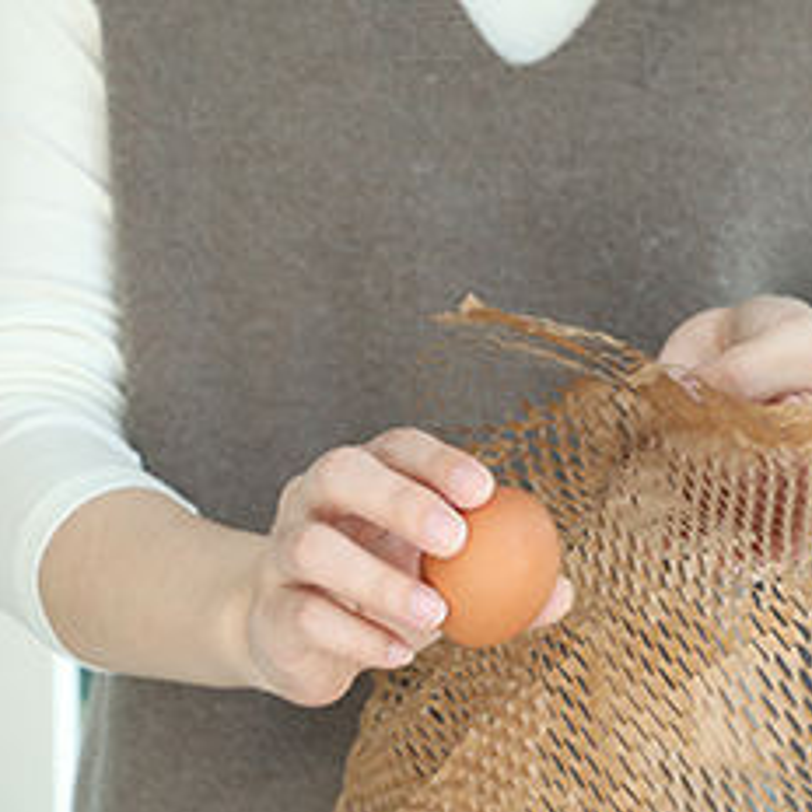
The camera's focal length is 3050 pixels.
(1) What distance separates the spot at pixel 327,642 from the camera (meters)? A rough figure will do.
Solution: 0.97 meters
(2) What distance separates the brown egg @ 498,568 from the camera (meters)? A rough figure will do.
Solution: 0.99 meters
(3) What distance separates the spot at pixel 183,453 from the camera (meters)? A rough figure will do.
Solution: 1.24 meters
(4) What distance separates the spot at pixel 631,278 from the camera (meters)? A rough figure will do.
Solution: 1.24 meters
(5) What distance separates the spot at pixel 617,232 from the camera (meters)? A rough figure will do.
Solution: 1.24 meters
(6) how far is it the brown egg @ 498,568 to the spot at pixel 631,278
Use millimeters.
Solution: 285 millimeters
